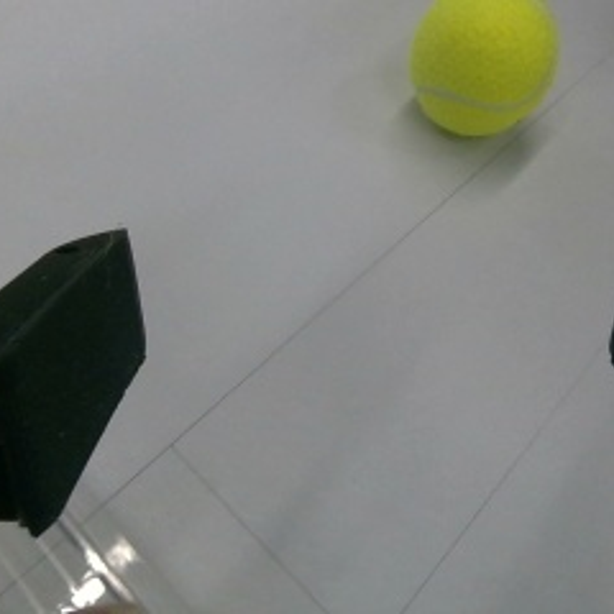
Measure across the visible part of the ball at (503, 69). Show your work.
Physical size ≈ 6.3 cm
Endpoints: (410, 69), (556, 69)
Apparent size = 556 − 410 = 146 px
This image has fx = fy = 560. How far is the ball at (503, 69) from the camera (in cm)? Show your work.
Depth = focal length × physical size / apparent size = 560 × 6.3 / 146 = 24.2 cm
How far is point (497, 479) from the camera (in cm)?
19.3
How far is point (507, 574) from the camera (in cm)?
17.8
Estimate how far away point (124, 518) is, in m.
0.176
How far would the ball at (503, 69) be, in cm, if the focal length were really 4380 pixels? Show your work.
Depth = focal length × physical size / apparent size = 4380 × 6.3 / 146 = 189.0 cm
